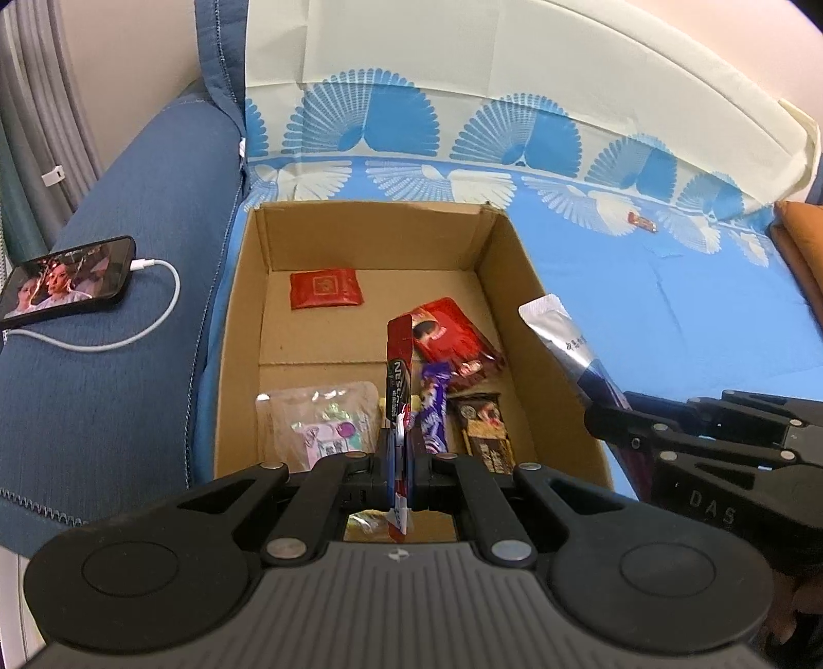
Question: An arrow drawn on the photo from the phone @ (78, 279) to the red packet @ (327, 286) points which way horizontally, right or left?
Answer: right

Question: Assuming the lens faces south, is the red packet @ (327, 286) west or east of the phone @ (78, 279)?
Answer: west

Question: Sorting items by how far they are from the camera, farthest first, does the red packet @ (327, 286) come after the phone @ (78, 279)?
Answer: no

